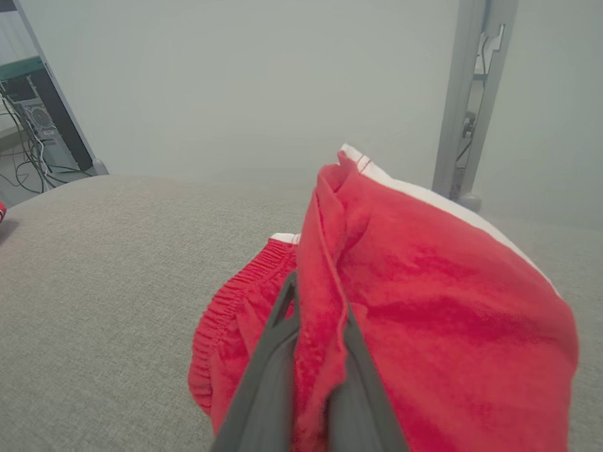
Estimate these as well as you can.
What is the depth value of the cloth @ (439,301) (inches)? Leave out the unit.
4.7
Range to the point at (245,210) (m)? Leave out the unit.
0.334
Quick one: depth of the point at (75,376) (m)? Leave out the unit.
0.178
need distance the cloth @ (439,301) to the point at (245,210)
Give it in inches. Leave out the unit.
9.7
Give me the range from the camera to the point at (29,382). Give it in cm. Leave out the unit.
17.9
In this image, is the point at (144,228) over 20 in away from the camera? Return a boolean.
False
